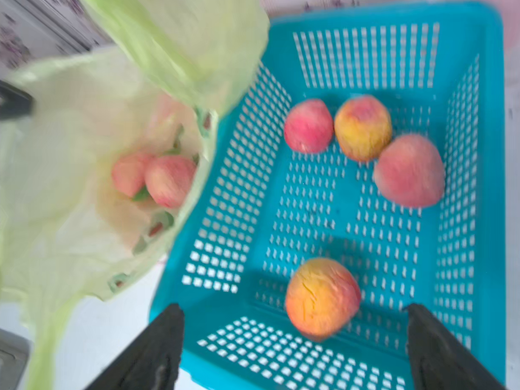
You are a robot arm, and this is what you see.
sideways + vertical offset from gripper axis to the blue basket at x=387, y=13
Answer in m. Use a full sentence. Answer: In the tool frame, pointing the fingers straight at the blue basket at x=387, y=13 calls for a shift of 0.101m to the right and 0.080m up.
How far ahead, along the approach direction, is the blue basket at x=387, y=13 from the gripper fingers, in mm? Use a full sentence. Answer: Counting only the direction the gripper points, the blue basket at x=387, y=13 is ahead of the jaw tips by 276mm.
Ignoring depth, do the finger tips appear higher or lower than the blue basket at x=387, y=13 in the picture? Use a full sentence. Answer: The finger tips are lower in the picture.
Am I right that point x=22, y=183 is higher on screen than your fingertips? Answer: Yes.
